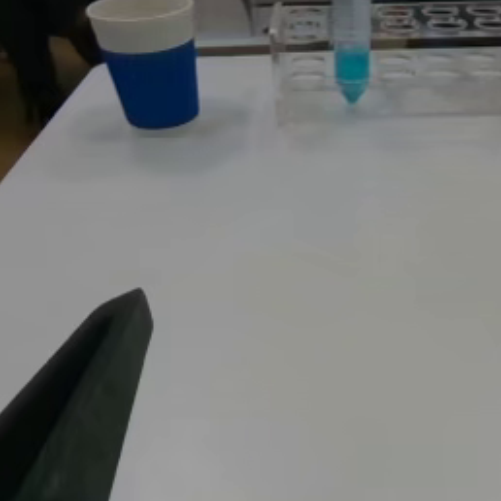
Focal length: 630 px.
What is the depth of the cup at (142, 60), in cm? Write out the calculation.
Actual size ≈ 6.5 cm
Edge pixels: (106, 63), (195, 58)
Apparent size = √((195 - 106)² + (63 - 58)²) = 89 px
Distance from the camera = focal length · actual size / apparent size = 630 · 6.5 / 89 = 46.0 cm
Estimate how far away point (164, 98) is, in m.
0.48
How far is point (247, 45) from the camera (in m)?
1.99
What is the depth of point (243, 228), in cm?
40.3
